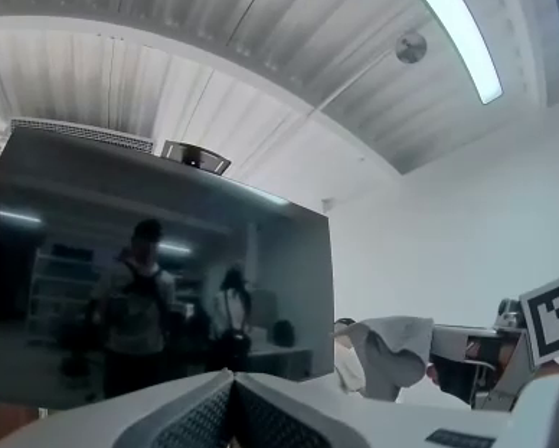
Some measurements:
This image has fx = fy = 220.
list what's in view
screen, ceiling light, grey cloth, black-and-white marker, gripper fingers, white wall
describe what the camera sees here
A tilted wide-angle view of a room with a big dark screen reflecting people, a corrugated white ceiling, and some cloth and clutter on the right.
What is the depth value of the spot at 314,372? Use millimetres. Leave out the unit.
857
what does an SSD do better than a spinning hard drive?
It reads and writes data much faster because it has no moving parts.
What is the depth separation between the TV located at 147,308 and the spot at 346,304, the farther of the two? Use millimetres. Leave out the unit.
2369
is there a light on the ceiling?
Yes, a lit one
